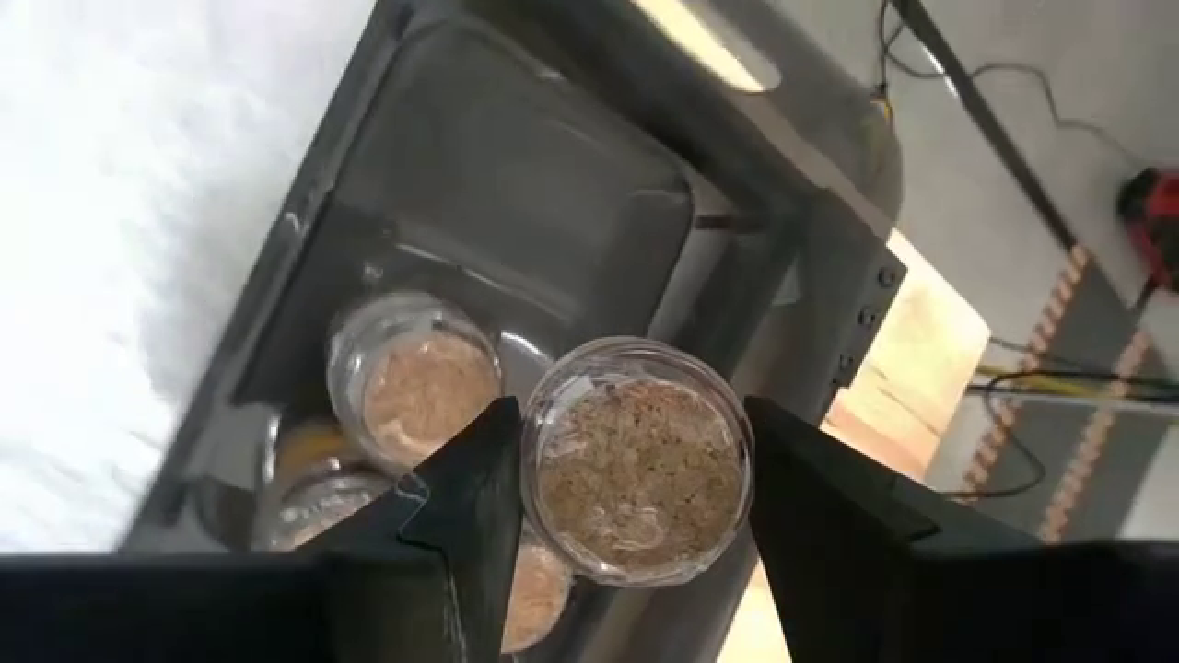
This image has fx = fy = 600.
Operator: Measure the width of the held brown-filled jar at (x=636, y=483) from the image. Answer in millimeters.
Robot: 35 mm.
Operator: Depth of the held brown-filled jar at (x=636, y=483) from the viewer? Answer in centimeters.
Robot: 8.8 cm.
